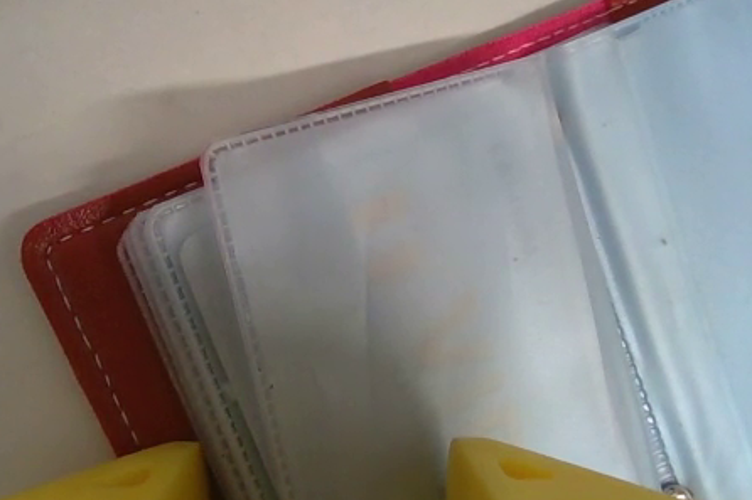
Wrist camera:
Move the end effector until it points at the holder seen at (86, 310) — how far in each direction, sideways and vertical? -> Left by 3.2 centimetres, up by 2.2 centimetres
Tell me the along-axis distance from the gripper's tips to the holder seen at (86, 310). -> 0.7 centimetres
